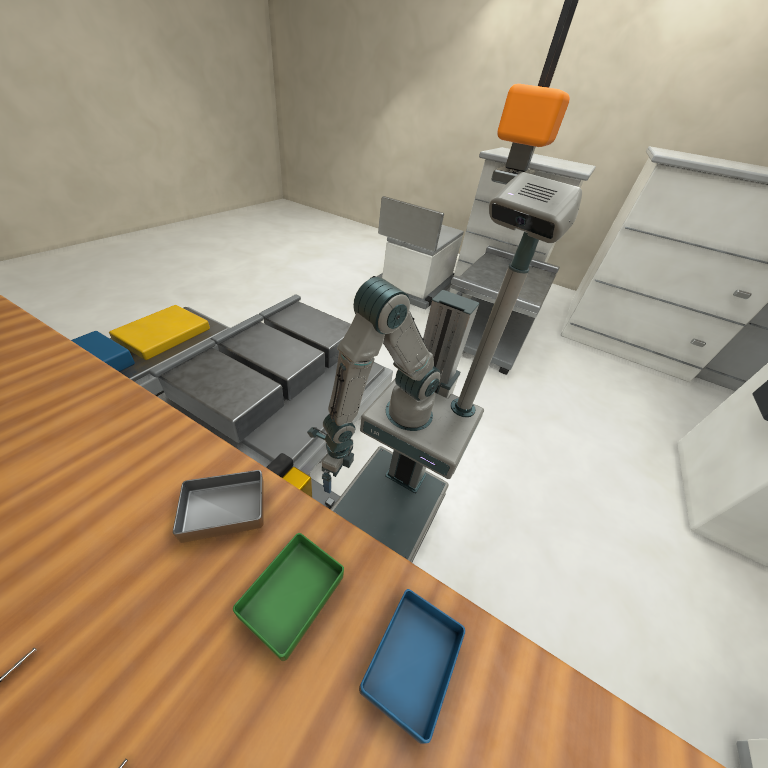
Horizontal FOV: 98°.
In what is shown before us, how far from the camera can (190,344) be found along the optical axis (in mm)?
2367

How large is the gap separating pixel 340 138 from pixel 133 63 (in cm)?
246.4

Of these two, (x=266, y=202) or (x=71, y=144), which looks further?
(x=266, y=202)

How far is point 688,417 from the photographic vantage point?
276.3 cm

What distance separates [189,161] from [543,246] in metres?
4.595

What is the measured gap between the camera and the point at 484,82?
378.5cm

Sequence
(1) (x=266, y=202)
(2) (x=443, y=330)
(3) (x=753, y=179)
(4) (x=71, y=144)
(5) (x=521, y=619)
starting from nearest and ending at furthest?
(2) (x=443, y=330), (5) (x=521, y=619), (3) (x=753, y=179), (4) (x=71, y=144), (1) (x=266, y=202)

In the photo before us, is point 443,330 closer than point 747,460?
Yes

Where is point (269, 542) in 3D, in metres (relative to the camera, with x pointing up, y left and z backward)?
(-0.383, 0.277, -0.804)

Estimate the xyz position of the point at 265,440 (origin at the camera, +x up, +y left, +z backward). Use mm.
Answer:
(-312, 654, -1838)

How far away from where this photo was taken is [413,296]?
11.861 feet

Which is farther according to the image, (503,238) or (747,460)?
(503,238)

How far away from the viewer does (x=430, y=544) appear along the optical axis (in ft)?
5.713

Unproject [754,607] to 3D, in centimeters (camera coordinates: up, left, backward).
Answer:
(-114.0, -189.0, -169.8)

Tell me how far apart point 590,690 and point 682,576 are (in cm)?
166.4

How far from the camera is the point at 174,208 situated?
177.26 inches

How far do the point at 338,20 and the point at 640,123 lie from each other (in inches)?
148.84

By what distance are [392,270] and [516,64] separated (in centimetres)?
258.3

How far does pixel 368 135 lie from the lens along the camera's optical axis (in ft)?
15.466

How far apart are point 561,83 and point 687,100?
1161 millimetres

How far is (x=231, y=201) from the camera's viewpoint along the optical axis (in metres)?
5.176

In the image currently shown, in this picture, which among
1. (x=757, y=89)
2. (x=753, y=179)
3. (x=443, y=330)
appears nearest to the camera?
(x=443, y=330)

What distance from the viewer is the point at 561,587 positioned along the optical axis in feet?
5.447
